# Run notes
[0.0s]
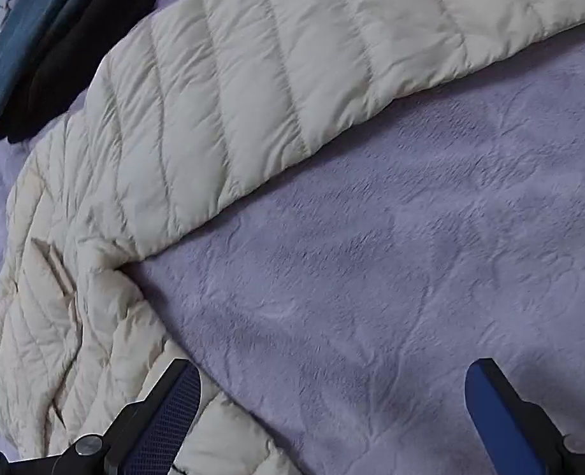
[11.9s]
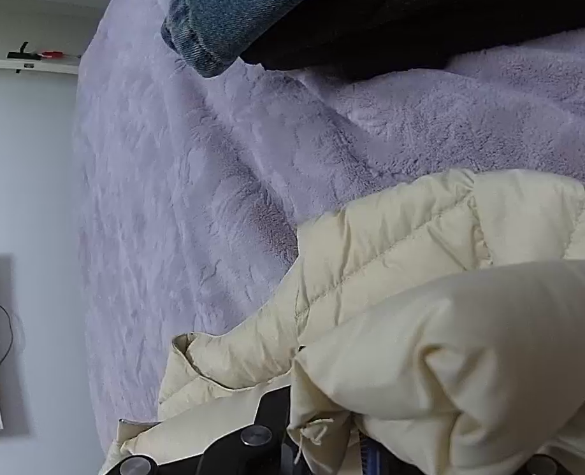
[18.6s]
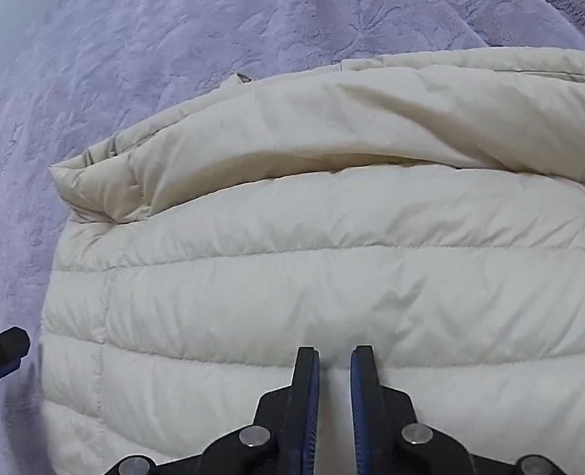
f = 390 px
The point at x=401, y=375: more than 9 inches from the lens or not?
no
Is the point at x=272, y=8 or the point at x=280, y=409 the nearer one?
the point at x=280, y=409
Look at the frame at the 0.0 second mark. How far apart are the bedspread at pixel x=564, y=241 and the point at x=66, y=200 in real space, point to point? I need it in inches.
14.4 inches
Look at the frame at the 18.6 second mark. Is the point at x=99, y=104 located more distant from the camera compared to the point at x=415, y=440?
yes
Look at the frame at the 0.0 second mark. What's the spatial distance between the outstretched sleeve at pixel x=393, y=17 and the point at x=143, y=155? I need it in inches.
6.6 inches
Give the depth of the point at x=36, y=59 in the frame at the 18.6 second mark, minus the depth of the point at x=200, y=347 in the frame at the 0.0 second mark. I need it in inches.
11.4 inches
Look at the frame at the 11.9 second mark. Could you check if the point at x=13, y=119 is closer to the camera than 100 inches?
yes
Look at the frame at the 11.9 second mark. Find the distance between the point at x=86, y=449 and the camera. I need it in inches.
48.4 inches
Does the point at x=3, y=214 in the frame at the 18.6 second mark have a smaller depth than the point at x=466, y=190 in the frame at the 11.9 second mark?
no
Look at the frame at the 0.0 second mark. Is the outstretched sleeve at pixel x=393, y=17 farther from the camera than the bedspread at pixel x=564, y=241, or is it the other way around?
the outstretched sleeve
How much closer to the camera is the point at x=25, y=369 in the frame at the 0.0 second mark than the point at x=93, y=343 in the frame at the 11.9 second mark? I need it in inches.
16.2 inches
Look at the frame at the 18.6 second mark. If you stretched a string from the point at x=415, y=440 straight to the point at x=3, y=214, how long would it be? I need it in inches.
19.6 inches
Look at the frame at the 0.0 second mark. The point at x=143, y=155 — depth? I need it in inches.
9.2 inches
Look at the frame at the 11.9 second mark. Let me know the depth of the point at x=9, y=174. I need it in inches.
57.7 inches
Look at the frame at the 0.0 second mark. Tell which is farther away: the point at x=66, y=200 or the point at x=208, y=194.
the point at x=66, y=200
